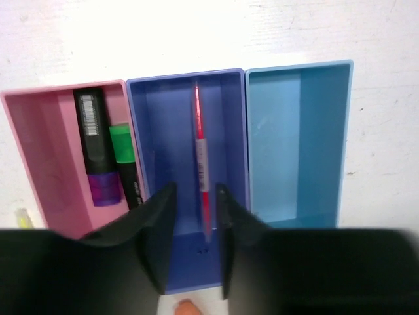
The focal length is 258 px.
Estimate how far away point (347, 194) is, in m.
0.29
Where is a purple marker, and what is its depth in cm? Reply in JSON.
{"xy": [99, 151], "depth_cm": 22.0}
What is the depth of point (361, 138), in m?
0.27
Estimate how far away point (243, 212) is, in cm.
9.8
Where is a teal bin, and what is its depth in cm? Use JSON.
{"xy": [288, 131], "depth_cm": 25.2}
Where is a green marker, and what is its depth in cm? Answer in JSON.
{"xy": [123, 147], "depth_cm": 22.1}
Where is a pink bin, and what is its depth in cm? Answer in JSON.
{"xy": [46, 151], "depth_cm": 19.2}
